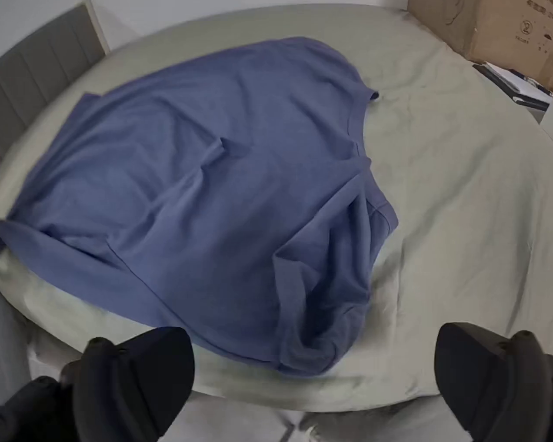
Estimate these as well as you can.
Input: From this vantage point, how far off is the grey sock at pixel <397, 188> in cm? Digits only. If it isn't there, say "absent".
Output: absent
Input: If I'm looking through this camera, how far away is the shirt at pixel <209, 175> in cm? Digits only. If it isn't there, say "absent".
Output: 24.1
